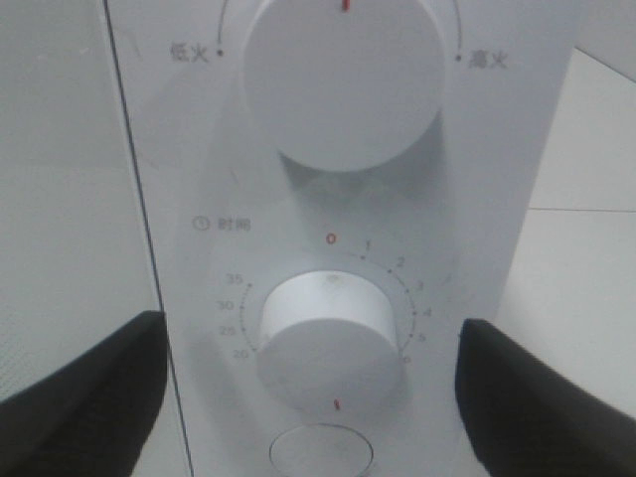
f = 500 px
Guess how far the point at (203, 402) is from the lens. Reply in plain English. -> The point at (203, 402) sits 15.7 cm from the camera.
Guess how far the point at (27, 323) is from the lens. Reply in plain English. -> The point at (27, 323) sits 14.2 cm from the camera.
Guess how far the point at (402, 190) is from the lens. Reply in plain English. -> The point at (402, 190) sits 11.7 cm from the camera.
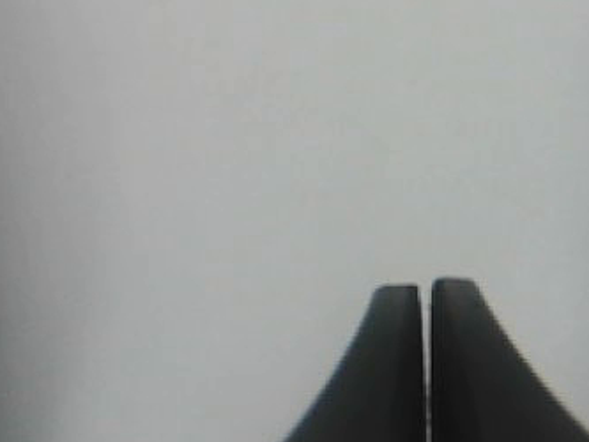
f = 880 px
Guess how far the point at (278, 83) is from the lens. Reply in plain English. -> The point at (278, 83) sits 26.9 cm from the camera.
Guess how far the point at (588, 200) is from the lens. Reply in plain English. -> The point at (588, 200) sits 22.2 cm from the camera.
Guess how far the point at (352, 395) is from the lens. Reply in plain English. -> The point at (352, 395) sits 9.0 cm from the camera.
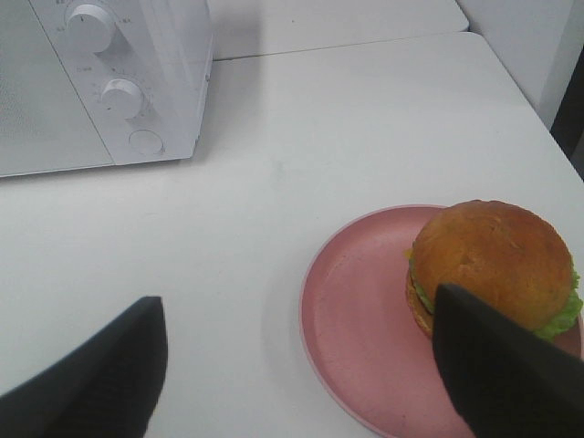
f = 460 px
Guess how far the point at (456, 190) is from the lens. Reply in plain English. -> The point at (456, 190) sits 47.9 cm from the camera.
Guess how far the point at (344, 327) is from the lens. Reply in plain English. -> The point at (344, 327) sits 37.2 cm from the camera.
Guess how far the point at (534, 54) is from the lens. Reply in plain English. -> The point at (534, 54) sits 53.9 cm from the camera.
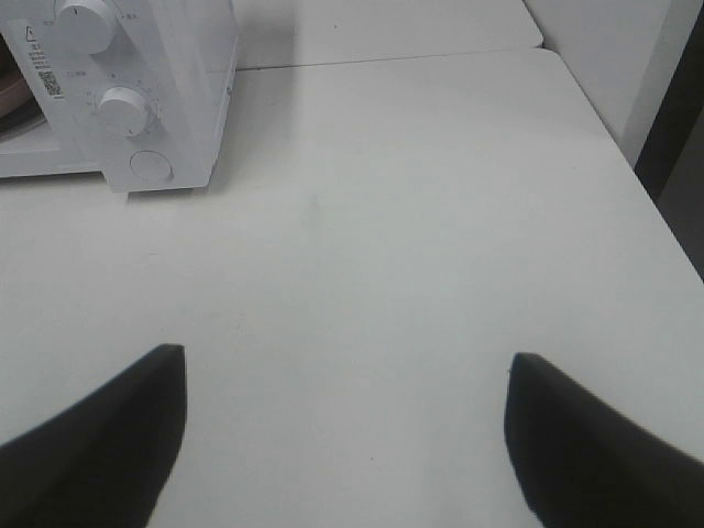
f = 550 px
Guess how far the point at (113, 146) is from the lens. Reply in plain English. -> The point at (113, 146) sits 48.6 cm from the camera.
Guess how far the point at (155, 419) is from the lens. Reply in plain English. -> The point at (155, 419) sits 9.5 cm from the camera.
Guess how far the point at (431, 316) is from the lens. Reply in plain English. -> The point at (431, 316) sits 42.4 cm from the camera.
